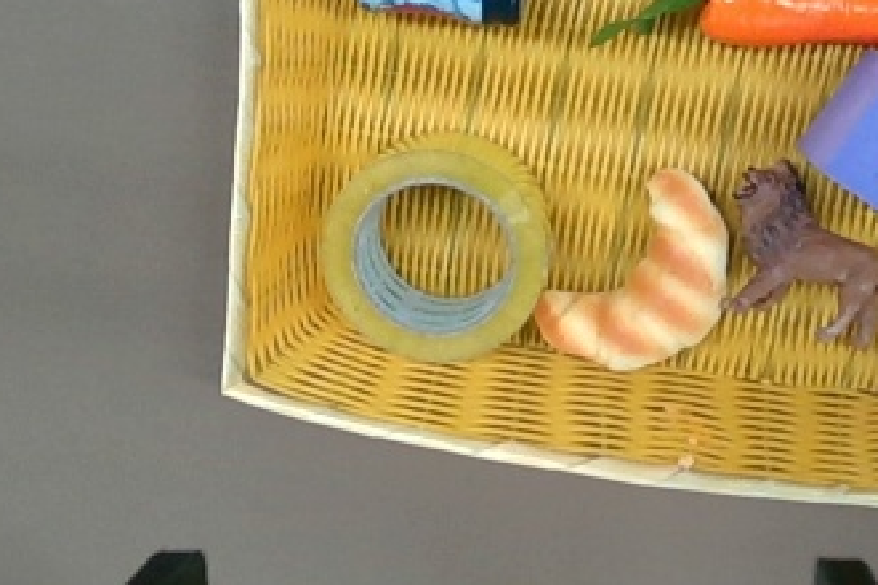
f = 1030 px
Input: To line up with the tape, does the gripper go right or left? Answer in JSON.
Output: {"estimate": "left"}
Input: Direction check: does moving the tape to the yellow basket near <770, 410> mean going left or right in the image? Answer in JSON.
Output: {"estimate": "right"}
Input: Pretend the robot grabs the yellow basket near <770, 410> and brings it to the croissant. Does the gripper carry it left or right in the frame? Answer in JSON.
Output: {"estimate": "left"}
